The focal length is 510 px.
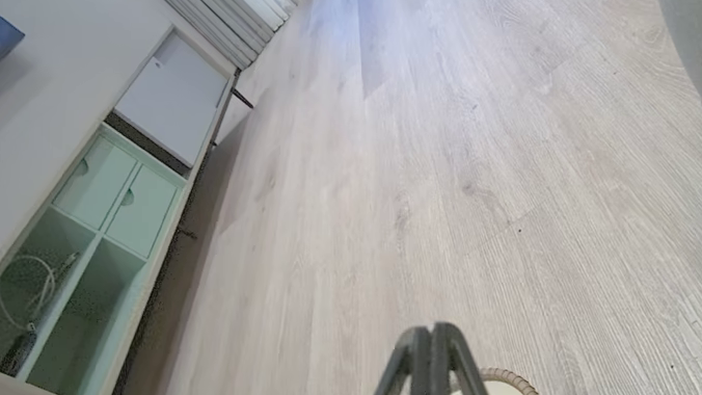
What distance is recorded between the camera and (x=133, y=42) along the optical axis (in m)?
2.94

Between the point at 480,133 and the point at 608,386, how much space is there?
621mm

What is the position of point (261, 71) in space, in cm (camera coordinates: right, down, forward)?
(-51.8, -73.8, 329.5)

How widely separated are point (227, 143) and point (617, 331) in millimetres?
2446

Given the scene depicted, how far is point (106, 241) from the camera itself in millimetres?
1617

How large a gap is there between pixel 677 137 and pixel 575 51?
0.37 metres

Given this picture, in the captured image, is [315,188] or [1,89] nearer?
[315,188]

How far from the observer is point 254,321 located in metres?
1.31

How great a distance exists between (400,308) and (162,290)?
1.46 meters

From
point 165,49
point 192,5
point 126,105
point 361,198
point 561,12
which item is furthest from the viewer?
point 192,5

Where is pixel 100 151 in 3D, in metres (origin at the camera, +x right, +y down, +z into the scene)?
(-0.795, -0.139, 1.813)

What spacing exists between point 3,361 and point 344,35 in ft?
5.58

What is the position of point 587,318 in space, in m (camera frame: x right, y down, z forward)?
(0.290, 0.148, 0.591)

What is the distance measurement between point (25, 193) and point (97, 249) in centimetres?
44.8

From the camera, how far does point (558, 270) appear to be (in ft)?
2.21

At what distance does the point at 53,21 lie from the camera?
2579mm

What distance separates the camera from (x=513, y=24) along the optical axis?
122.7 centimetres

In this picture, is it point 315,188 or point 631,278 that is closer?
point 631,278

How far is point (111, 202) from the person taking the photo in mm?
1711

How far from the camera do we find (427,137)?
47.35 inches

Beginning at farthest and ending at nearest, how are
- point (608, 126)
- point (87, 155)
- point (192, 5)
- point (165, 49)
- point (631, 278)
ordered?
point (192, 5) > point (165, 49) > point (87, 155) > point (608, 126) > point (631, 278)

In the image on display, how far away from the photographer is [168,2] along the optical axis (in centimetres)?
350.7

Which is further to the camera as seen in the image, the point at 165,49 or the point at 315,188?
the point at 165,49
